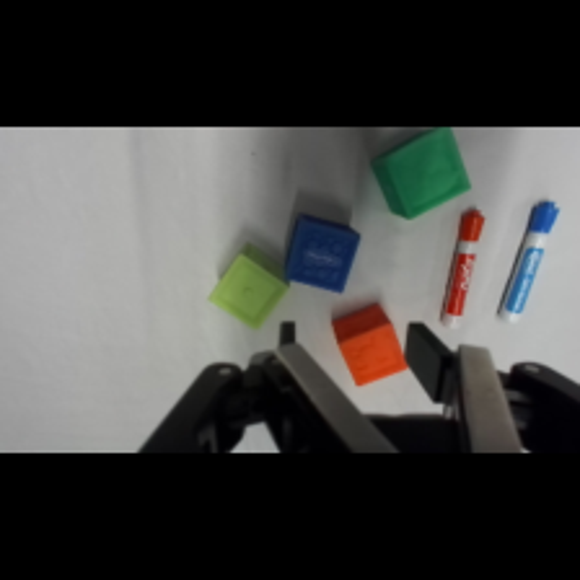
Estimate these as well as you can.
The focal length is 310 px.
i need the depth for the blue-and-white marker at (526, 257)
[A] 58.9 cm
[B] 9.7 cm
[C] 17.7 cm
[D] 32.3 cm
D

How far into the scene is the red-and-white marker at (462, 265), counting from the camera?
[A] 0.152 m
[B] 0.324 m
B

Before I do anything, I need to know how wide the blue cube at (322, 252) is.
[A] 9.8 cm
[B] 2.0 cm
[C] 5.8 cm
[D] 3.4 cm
C

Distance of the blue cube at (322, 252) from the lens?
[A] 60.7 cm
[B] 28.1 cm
B

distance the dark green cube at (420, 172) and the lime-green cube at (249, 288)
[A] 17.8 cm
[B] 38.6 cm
A

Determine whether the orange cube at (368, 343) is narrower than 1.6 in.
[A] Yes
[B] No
B

